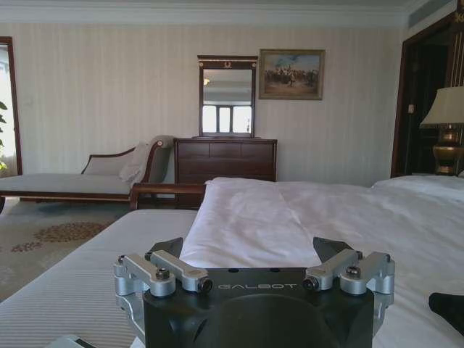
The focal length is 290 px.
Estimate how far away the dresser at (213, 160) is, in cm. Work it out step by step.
True span ~ 113.7 cm
Endpoints: (175, 160), (275, 160)
Span in pixels = 275 - 175 = 100 px
Distance from the camera = focal length * true span / span in pixels = 290 * 113.7 / 100 = 329.7 cm
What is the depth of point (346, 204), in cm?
110.3
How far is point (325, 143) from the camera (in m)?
3.676
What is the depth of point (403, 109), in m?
3.479
